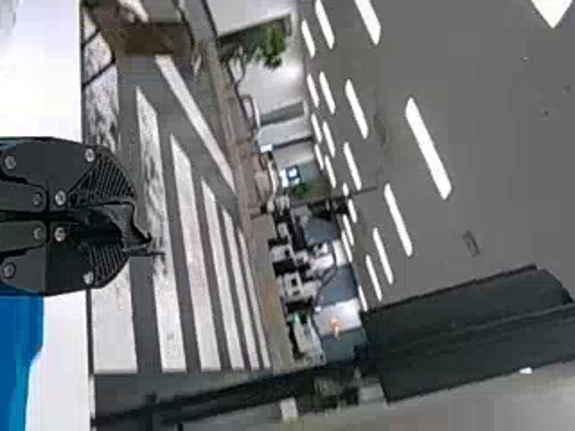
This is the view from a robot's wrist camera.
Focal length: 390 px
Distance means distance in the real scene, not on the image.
Q1. Kindly provide the distance between pixel (415, 376) and pixel (47, 81).
A1. ~1.43 m

Q2. depth of pixel (47, 81)
A2. ~0.51 m

Q3. how far is pixel (306, 286) from pixel (417, 264) in real life
A3. ~3.50 m

Q4. Range to pixel (415, 376)?
A4. ~1.43 m

